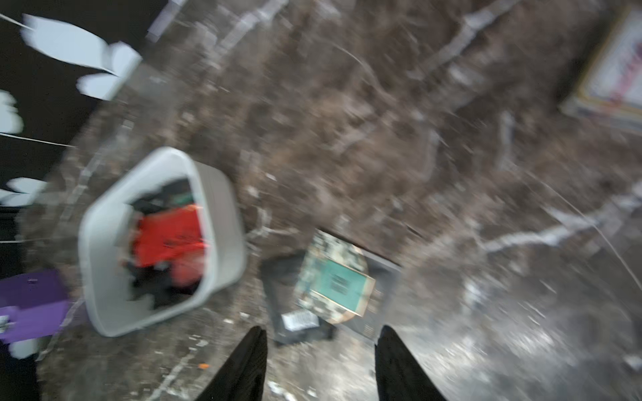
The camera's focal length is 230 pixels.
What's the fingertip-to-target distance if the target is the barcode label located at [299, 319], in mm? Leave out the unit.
168
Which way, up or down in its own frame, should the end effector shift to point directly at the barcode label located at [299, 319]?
down
